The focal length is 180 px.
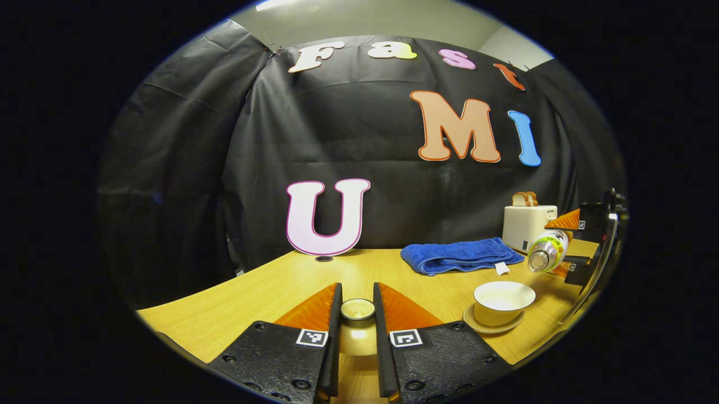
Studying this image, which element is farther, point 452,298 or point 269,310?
point 452,298

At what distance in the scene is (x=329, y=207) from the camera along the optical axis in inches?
24.98

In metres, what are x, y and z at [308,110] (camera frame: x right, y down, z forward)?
(-0.201, -0.430, 0.607)

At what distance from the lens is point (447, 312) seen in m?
0.199

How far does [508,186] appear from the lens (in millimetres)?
525

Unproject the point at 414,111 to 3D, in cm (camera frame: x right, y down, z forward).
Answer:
(20.0, -38.1, 53.7)

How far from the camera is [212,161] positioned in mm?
457

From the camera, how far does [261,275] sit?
32.5 cm

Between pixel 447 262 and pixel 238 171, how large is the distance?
0.723 metres

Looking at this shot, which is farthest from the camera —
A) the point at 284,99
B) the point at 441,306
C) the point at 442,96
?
the point at 284,99

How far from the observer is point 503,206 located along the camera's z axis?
537mm

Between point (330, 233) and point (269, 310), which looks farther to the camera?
point (330, 233)

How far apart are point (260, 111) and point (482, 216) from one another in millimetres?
985

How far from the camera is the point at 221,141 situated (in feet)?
1.584

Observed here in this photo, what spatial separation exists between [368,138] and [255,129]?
440 mm

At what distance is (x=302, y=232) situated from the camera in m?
0.561

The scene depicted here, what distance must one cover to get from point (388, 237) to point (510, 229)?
0.459 meters

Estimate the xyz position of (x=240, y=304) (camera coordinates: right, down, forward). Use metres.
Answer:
(-0.177, 0.169, 0.188)

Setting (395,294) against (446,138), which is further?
(446,138)

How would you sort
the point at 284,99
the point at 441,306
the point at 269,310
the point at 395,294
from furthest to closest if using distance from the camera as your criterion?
the point at 284,99 → the point at 441,306 → the point at 269,310 → the point at 395,294

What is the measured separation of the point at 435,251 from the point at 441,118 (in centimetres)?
49.1

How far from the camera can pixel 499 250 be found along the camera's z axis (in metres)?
0.395

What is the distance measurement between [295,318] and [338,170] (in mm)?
587
